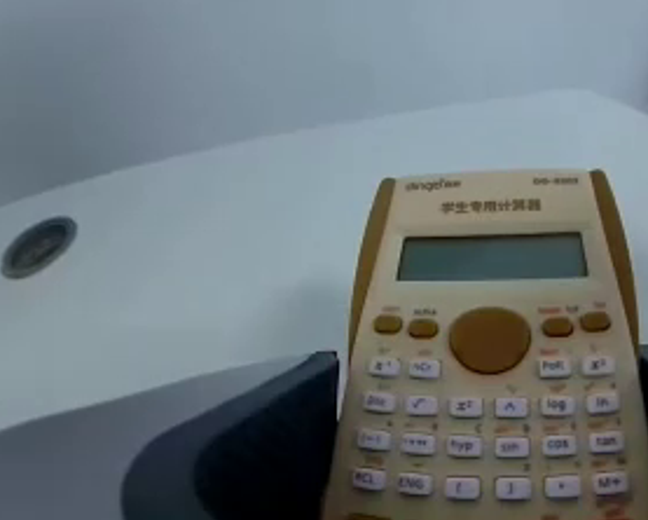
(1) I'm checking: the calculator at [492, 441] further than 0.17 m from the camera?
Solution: no
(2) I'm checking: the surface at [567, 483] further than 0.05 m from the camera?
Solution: yes
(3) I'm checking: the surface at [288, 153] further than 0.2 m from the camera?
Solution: yes
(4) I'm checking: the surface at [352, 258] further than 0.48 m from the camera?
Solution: no
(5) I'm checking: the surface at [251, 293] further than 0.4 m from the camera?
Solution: no
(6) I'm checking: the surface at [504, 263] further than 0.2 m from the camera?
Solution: no
